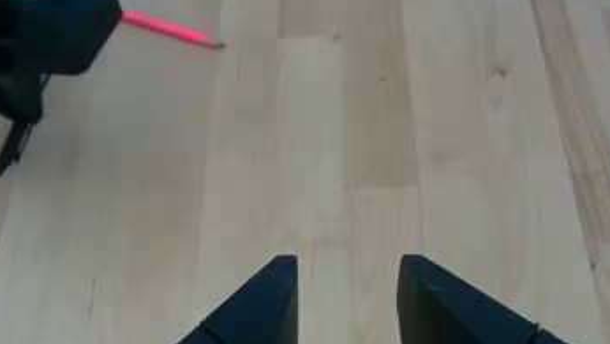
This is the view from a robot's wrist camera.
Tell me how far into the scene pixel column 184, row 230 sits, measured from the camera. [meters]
Looks like 0.37m.
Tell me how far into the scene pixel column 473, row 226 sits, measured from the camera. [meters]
Looks like 0.35m.
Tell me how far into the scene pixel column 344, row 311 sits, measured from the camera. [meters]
Looks like 0.34m.
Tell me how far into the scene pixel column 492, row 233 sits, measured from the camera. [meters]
Looks like 0.35m.
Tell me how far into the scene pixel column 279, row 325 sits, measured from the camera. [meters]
Looks like 0.08m.
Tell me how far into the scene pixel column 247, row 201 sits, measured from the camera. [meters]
Looks like 0.38m.
